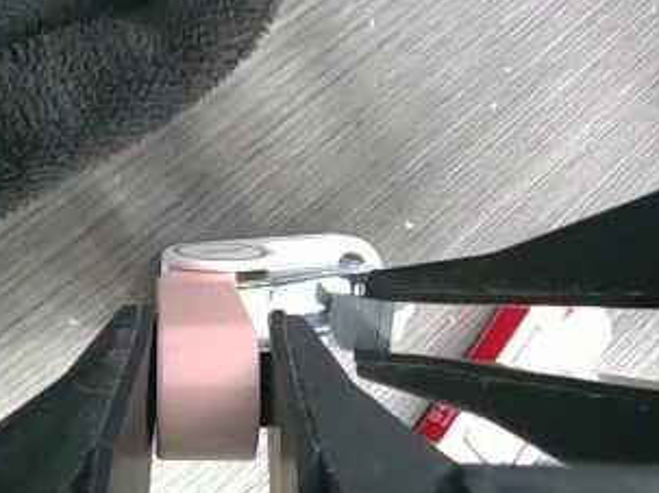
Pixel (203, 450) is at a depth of 5in.
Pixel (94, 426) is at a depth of 4in.
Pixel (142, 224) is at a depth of 7in.
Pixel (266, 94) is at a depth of 8in.
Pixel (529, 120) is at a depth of 10in.
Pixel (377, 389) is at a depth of 10in.
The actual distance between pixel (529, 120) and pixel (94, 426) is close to 8in.
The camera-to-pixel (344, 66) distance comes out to 9in.
